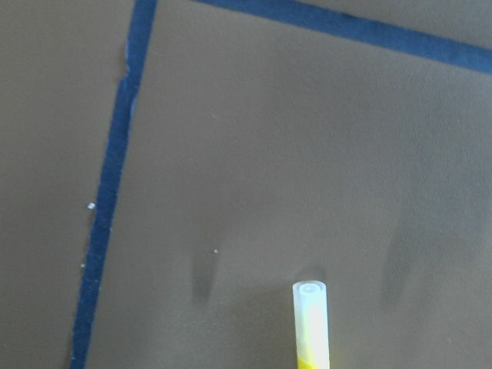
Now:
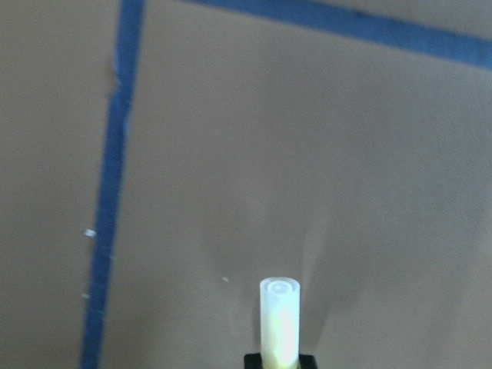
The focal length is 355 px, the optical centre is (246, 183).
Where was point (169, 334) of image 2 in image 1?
[161, 304]
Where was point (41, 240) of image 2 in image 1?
[44, 211]
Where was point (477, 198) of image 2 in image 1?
[449, 181]
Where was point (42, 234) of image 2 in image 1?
[45, 206]
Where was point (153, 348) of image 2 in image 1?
[145, 318]
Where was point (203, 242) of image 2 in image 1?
[196, 216]
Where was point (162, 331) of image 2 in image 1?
[154, 302]
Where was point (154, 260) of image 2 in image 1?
[150, 232]
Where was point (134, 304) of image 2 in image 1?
[129, 275]
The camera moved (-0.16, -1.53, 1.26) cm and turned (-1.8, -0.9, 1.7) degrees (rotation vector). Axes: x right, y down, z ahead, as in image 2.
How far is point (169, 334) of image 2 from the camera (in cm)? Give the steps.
Match in image 1: (161, 304)
Lens distortion: small
With the camera's turn undone = (161, 304) rotated by (1.8, 0.9, -1.7) degrees = (171, 294)
Parallax in y = 294 - 334 = -40 px
Pixels from centre = 294 - 183 = 111 px
Depth = (focal length * move down - pixels from centre * move ahead) / parallax = (355 * (-1.53) - 111 * 1.26) / (-40) = (-543.15 - 139.86) / (-40) = -683.01 / (-40) = 17.1 cm
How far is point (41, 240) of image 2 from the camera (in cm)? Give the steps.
Match in image 1: (44, 211)
Lens distortion: small
With the camera's turn undone = (44, 211) rotated by (1.8, 0.9, -1.7) degrees = (52, 205)
Parallax in y = 205 - 240 = -35 px
Pixels from centre = 205 - 183 = 22 px
Depth = (focal length * move down - pixels from centre * move ahead) / parallax = (355 * (-1.53) - 22 * 1.26) / (-35) = (-543.15 - 27.72) / (-35) = -570.87 / (-35) = 16.3 cm
